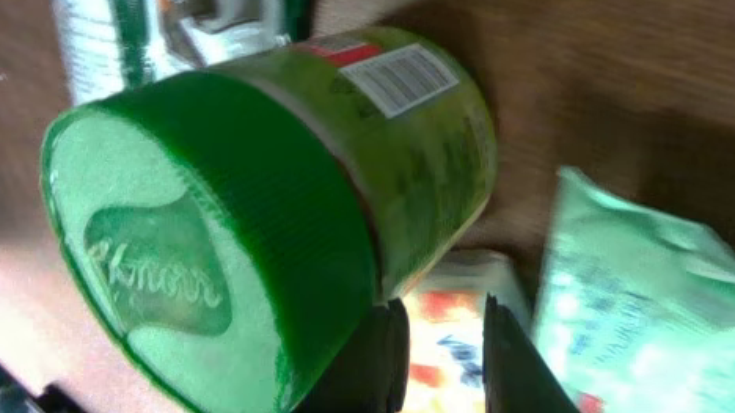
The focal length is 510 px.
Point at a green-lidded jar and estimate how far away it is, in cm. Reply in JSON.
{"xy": [266, 186], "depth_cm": 8.1}
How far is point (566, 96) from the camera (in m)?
0.128
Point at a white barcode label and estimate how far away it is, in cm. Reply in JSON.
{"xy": [401, 77], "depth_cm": 11.7}
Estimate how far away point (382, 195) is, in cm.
9.7
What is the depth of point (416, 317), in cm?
14.9
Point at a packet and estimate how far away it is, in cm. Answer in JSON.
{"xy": [677, 347], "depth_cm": 9.8}
